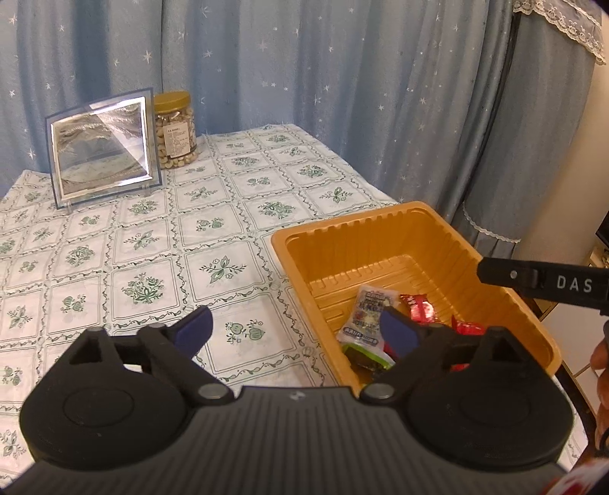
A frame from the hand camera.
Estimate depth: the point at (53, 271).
Approx. 28.6 cm.
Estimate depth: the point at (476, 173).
Approx. 106.2 cm.
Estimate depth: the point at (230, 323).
Approx. 27.5 cm.
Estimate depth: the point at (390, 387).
Approx. 6.1 cm.
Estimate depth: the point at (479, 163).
Approx. 103.9 cm.
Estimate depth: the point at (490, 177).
Approx. 97.2 cm.
